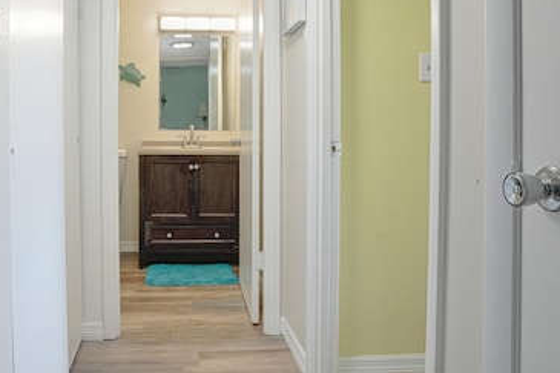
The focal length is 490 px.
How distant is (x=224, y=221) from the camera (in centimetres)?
386

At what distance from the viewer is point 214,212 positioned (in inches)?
151

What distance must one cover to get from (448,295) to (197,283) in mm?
2557

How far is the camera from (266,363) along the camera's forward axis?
7.65ft

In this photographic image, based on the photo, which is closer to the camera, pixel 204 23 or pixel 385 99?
pixel 385 99

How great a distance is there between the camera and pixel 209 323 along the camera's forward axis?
2.74m

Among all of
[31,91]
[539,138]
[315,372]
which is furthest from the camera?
[315,372]

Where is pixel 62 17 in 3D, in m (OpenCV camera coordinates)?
(-0.83, -0.64, 1.72)

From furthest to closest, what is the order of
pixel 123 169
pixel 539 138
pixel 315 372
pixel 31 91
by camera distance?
pixel 123 169
pixel 315 372
pixel 31 91
pixel 539 138

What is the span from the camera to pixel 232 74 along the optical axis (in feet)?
14.1

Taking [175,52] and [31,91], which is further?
[175,52]

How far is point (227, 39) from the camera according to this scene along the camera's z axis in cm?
427

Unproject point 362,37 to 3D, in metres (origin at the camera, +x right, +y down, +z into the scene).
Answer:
(0.35, -0.64, 2.10)

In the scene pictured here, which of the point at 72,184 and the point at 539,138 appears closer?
the point at 539,138

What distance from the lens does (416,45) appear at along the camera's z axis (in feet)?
7.07

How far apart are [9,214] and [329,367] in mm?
1456

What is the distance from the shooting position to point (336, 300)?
6.88ft

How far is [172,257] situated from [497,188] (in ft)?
10.8

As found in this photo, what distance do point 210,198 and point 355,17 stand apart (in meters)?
2.10

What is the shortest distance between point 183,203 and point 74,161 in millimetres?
1613

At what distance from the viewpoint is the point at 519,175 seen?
68 cm

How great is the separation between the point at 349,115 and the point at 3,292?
150 centimetres

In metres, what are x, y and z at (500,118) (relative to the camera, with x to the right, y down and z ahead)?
(0.32, -0.10, 0.76)
